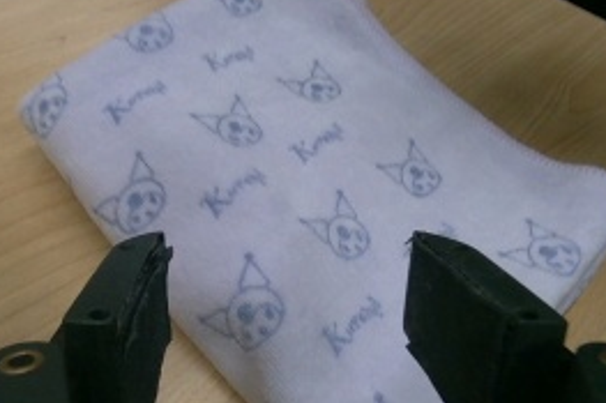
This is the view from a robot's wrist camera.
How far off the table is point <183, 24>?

42 millimetres

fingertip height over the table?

73 millimetres

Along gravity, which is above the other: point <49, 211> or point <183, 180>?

Point <183, 180>

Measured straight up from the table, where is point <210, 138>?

35 millimetres

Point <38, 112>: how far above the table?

28 millimetres

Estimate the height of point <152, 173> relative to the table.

31 millimetres

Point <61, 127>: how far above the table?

29 millimetres

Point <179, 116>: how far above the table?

36 millimetres

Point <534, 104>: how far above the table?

0 millimetres

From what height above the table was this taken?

169 millimetres

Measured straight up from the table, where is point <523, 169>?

23 millimetres

